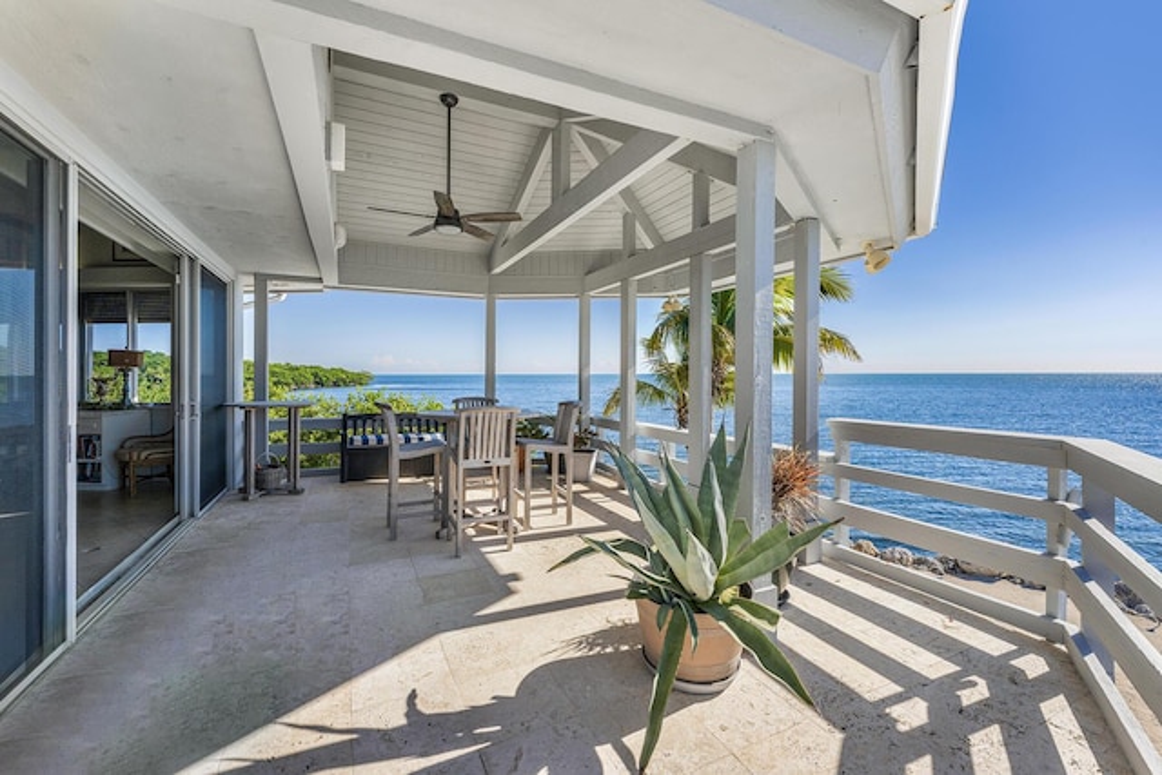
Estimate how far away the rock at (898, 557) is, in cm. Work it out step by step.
Edges: (879, 552), (913, 562)
Actual size: about 37.8 cm
Size in pixels = sqrt((913 - 879)^2 + (562 - 552)^2) = 35 px
Focal length: about 490 px
Distance from the camera = focal length * actual size / size in pixels = 490 * 37.8 / 35 = 529.2 cm
